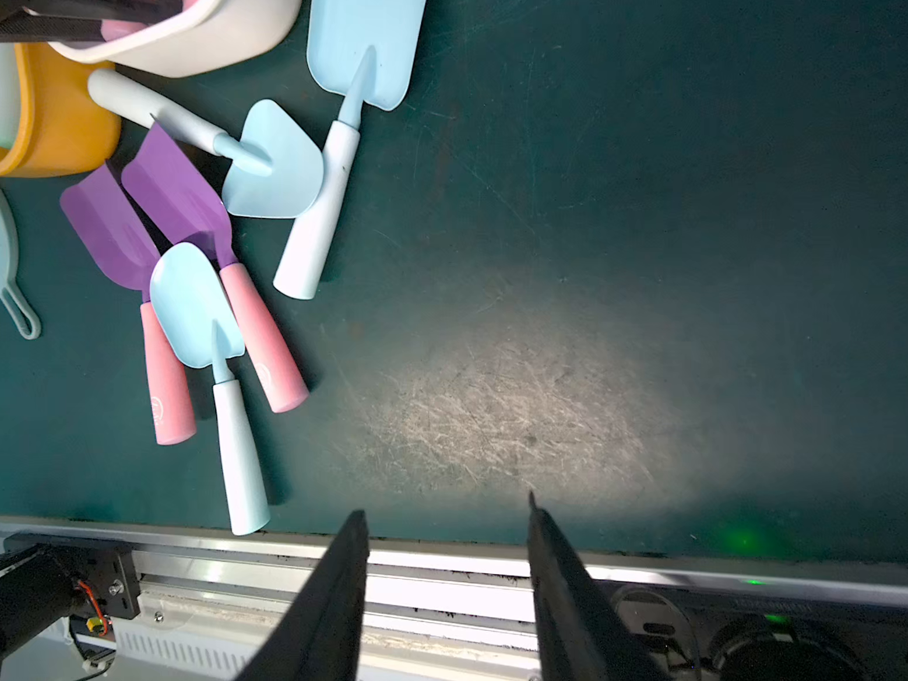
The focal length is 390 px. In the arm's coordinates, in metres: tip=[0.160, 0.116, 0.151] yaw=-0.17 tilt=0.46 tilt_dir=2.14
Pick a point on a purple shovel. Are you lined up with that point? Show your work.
Purple shovel: at (95, 206)
Where the gripper would land: (521, 378)
Error right in the image ≈ -0.331 m
Error up in the image ≈ 0.103 m
Image right, in the arm's axes = (cos(yaw), sin(yaw)) = (cos(-0.17), sin(-0.17)) = (0.986, -0.169)
Image up, in the arm's axes = (-sin(yaw), cos(yaw)) = (0.169, 0.986)
Move = error right · image right + error up · image up = -0.331 · (0.986, -0.169) + 0.103 · (0.169, 0.986) = (-0.309, 0.157) m
Goal = tip + move = (0.160, 0.116) + (-0.309, 0.157) = (-0.149, 0.273) m
Length of the move = √((-0.309)² + 0.157²) = 0.347 m
Lined up (within 0.02 m)? 0.347 ≥ 0.02, so no
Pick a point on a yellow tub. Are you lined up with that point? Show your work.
Yellow tub: at (56, 153)
Where the gripper would land: (521, 378)
Error right in the image ≈ -0.322 m
Error up in the image ≈ 0.134 m
Image right, in the arm's axes = (cos(yaw), sin(yaw)) = (cos(-0.17), sin(-0.17)) = (0.986, -0.169)
Image up, in the arm's axes = (-sin(yaw), cos(yaw)) = (0.169, 0.986)
Move = error right · image right + error up · image up = -0.322 · (0.986, -0.169) + 0.134 · (0.169, 0.986) = (-0.295, 0.187) m
Goal = tip + move = (0.160, 0.116) + (-0.295, 0.187) = (-0.135, 0.303) m
Length of the move = √((-0.295)² + 0.187²) = 0.349 m
Lined up (within 0.02 m)? 0.349 ≥ 0.02, so no
